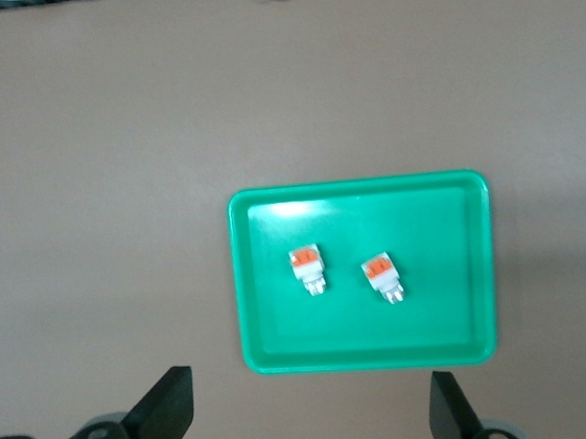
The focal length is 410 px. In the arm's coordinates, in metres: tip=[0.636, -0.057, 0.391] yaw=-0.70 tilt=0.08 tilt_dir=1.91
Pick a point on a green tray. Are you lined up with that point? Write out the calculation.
Green tray: pixel (428, 218)
Where the gripper would land: (349, 273)
Offset right in the picture ≈ 0.106 m
Offset up in the picture ≈ 0.071 m
Picture right, in the arm's axes = (cos(yaw), sin(yaw)) = (cos(-0.70), sin(-0.70)) = (0.765, -0.644)
Picture up, in the arm's axes = (-sin(yaw), cos(yaw)) = (0.644, 0.765)
Move = offset right × picture right + offset up × picture up = 0.106 × (0.765, -0.644) + 0.071 × (0.644, 0.765) = (0.127, -0.014) m
Target = tip + move = (0.636, -0.057) + (0.127, -0.014) = (0.763, -0.071) m
Distance to move = √(0.127² + (-0.014)²) = 0.128 m
Lined up (within 0.02 m)? 0.128 ≥ 0.02, so no
